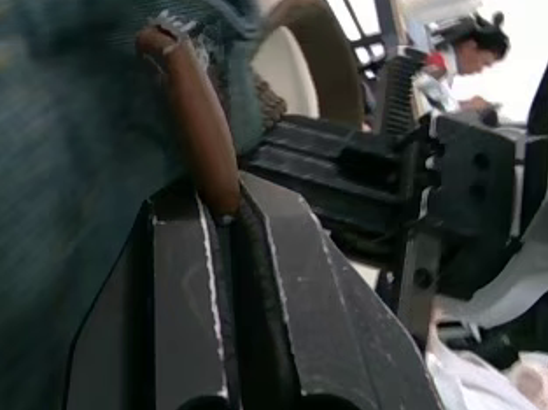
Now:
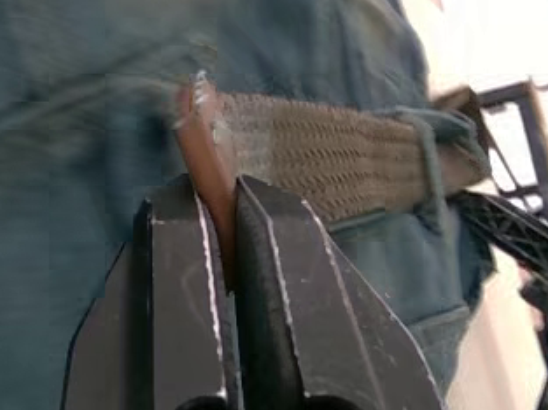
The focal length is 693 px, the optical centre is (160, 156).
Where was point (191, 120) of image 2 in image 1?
moved
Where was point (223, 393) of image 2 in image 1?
on the gripper
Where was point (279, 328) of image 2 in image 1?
on the gripper
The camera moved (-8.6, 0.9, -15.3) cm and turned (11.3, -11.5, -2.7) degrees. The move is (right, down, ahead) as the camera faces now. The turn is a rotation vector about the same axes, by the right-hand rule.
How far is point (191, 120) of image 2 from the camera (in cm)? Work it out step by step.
Same point in image 1: it moved, so can't triangulate
Depth by eye: about 9.2 cm
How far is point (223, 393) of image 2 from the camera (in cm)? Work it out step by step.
Same point in image 1: it moves with the camera, so can't triangulate
Depth by eye: about 5.9 cm
